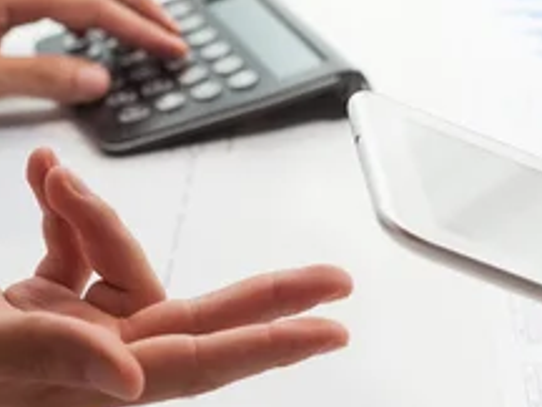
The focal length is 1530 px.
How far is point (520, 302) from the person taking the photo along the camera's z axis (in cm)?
78

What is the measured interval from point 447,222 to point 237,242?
0.76 ft

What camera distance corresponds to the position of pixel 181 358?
0.61m

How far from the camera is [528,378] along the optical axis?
731mm

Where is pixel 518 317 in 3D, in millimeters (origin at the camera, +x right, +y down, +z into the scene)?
(126, 58, 773)

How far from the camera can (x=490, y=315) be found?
776mm

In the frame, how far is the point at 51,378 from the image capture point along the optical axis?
0.60 metres

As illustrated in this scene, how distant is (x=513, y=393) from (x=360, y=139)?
15cm

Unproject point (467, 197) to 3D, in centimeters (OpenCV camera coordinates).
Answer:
(8, 0, 65)

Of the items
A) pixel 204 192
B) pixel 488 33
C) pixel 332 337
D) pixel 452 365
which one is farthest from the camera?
pixel 488 33

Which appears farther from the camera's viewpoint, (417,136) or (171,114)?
(171,114)

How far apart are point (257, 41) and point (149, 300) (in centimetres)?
33

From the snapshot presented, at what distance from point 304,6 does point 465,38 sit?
0.12 m

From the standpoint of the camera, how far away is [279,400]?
28.3 inches

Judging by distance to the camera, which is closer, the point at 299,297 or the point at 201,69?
the point at 299,297

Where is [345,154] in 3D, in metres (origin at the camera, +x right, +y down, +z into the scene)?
(0.04, -0.03, 0.91)

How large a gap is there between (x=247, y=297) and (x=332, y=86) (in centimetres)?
30

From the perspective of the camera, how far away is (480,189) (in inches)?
25.8

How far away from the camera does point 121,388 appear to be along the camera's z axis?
586 mm

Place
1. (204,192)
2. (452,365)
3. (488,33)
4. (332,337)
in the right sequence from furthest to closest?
(488,33), (204,192), (452,365), (332,337)

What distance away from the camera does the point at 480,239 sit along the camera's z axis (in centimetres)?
62

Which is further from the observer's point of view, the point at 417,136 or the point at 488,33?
the point at 488,33

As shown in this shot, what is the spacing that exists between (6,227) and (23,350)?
0.83 feet
